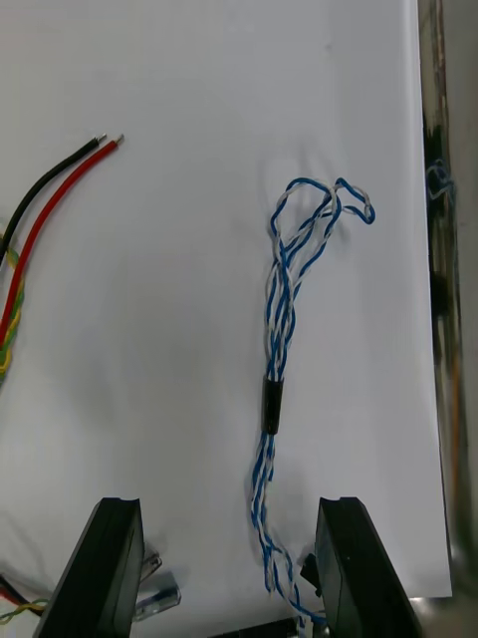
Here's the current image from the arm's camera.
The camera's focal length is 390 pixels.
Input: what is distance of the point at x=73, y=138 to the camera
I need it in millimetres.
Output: 106 millimetres
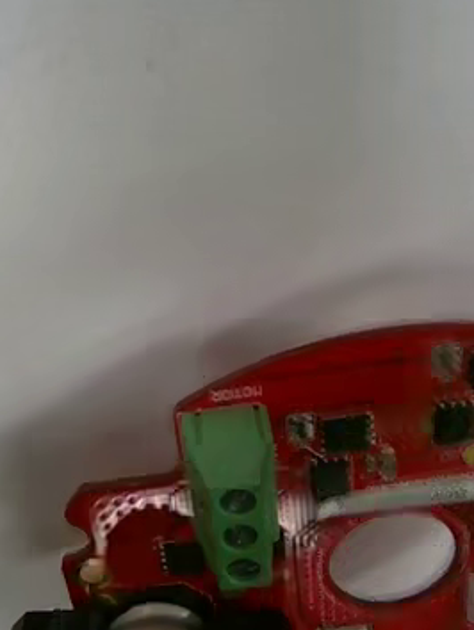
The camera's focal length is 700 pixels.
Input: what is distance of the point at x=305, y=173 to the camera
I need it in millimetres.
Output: 96 millimetres
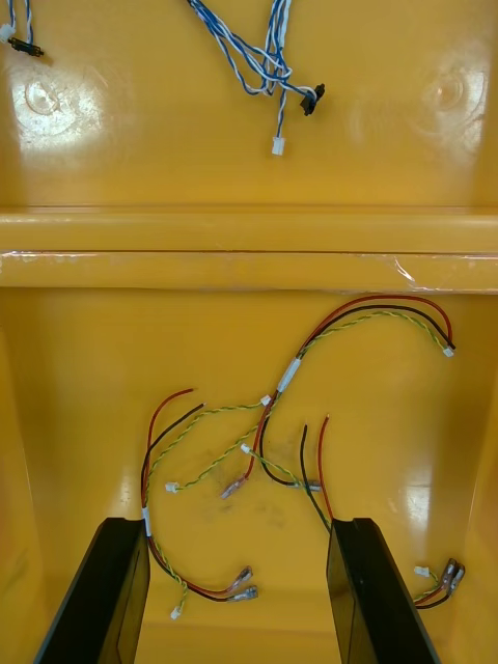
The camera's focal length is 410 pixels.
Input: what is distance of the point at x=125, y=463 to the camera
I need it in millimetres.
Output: 271 millimetres
